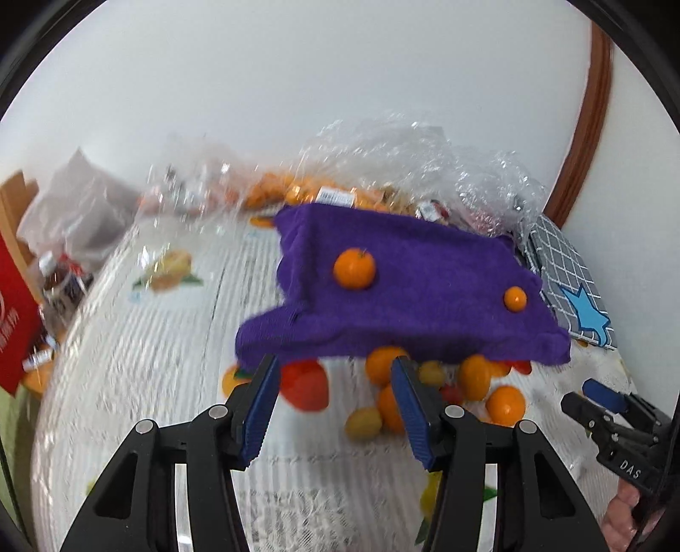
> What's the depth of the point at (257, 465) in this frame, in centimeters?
14.3 cm
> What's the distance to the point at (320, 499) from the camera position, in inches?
5.2 in
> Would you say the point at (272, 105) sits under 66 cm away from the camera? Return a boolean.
true
